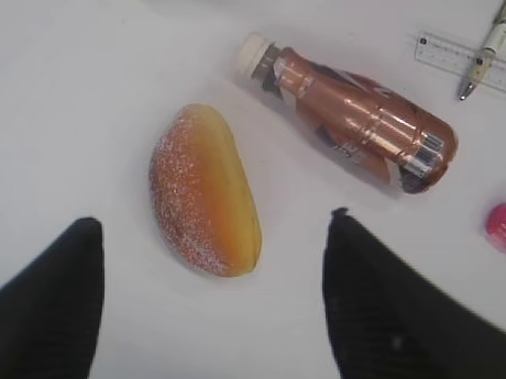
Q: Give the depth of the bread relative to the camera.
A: Approximately 32.6 cm
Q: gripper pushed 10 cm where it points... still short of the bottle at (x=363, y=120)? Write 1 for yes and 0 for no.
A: 1
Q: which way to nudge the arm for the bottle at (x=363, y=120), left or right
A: Right
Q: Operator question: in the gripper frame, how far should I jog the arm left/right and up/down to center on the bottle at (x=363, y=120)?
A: Right: 10.5 cm, down: 6.5 cm
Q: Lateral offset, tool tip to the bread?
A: Left: 0.5 cm
